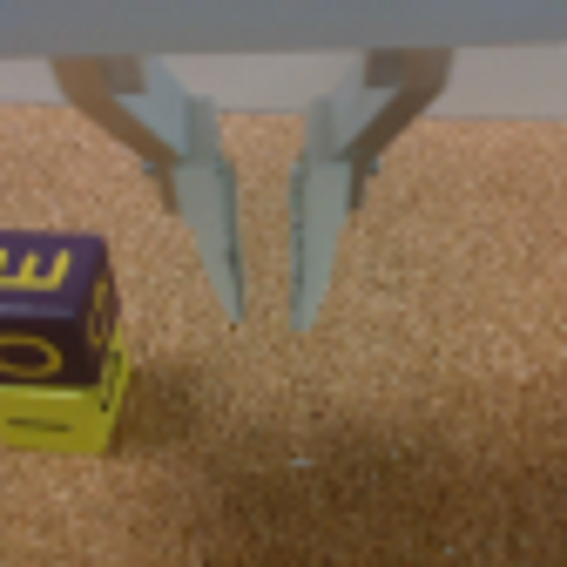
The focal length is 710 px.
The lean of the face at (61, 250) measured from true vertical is 87 deg.
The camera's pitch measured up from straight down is 44 deg.
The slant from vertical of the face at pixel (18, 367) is 0 deg.
